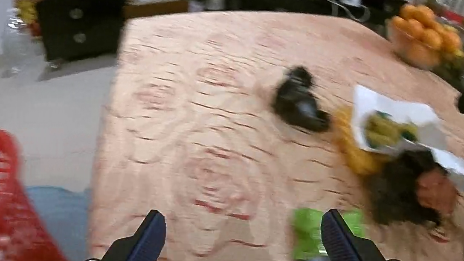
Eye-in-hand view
From the camera's view, which way should the green wrapper be slid if it is meant to get closer to the green-yellow scrubber sideways: right or left? -> right
Scanning the photo from its right edge to its left, does the centre come after or before the green wrapper? -> after
If the camera pans left, will the green-yellow scrubber drift toward the middle of the frame? -> no
